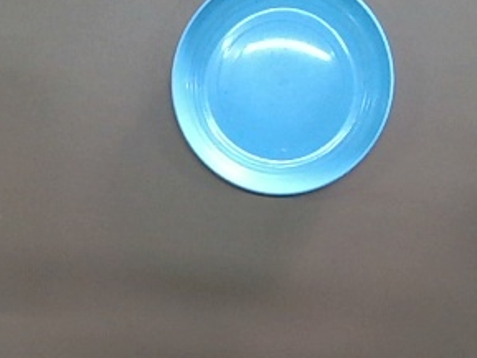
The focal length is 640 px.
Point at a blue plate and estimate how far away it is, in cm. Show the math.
Location: (283, 76)
Edge pixels: (172, 81), (393, 81)
Size in the image = 393 - 172 = 221 px
Real size: about 19.8 cm
Depth = focal length * real size / size in the image = 640 * 19.8 / 221 = 57.3 cm
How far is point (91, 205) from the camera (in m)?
0.628
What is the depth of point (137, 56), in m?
0.600
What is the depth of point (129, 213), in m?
0.628
